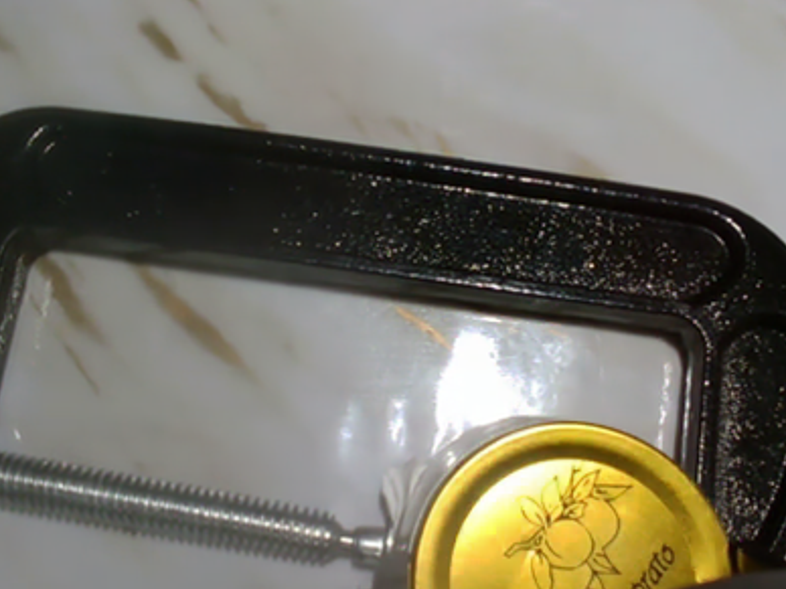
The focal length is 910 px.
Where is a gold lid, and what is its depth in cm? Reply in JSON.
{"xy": [572, 529], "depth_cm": 19.9}
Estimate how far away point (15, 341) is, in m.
0.30
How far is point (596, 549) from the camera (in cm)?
19.8
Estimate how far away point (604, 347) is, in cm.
30.1
